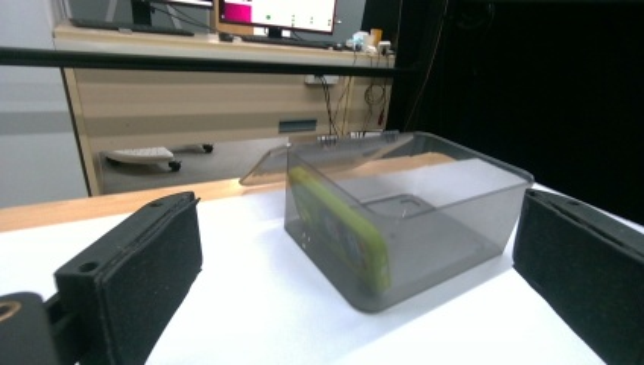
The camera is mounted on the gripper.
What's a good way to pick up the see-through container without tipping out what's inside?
Grip opposite side walls gently, keep it level
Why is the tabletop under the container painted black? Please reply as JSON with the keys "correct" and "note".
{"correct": false, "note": "The surface under the container is white, not black."}
Checking: how far is the lime-green phone case at pixel column 337, row 227 from my camera right now? A rough figure will do. Don't use digits.
Twenty-nine centimetres.
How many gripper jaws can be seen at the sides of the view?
Two
